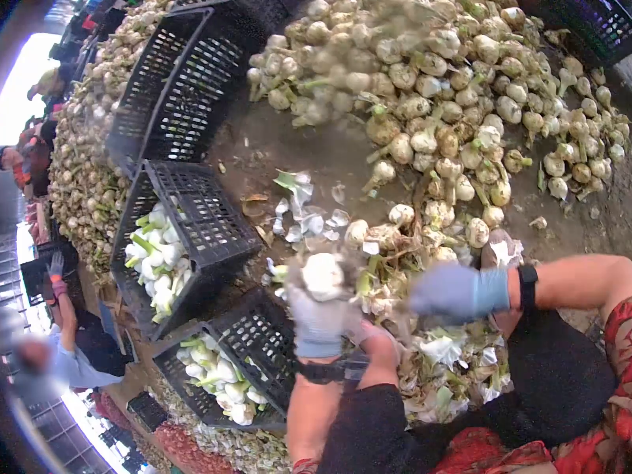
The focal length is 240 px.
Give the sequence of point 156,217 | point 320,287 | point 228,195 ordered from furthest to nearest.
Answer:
1. point 228,195
2. point 156,217
3. point 320,287

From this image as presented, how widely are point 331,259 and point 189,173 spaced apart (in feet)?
1.47

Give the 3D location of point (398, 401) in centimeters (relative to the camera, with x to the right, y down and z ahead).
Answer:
(13.0, 28.1, 32.6)

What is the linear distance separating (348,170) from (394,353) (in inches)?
16.11

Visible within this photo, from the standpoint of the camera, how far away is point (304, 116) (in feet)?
1.63

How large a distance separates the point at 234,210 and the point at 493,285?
0.60m

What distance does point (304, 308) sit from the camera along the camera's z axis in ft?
1.06

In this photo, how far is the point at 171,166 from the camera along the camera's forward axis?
0.49 meters

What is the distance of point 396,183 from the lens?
50.2 cm

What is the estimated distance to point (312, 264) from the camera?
321 mm

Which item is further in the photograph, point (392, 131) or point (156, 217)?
point (156, 217)

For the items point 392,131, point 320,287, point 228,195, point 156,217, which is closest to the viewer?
point 320,287

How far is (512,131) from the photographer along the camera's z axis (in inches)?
14.43

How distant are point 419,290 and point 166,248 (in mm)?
525

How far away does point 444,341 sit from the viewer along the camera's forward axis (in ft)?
1.46

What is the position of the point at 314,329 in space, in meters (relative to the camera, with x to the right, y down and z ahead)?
(-0.004, 0.129, 0.326)

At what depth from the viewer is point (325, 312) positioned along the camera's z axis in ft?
1.10

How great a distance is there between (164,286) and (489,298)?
0.64 metres

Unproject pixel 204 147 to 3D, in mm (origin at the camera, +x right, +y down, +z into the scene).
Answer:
(-332, -254, 625)

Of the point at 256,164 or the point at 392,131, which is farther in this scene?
the point at 256,164

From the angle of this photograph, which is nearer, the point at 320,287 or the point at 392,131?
the point at 320,287

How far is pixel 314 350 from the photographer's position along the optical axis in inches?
12.84

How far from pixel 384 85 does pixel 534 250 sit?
1.641 feet
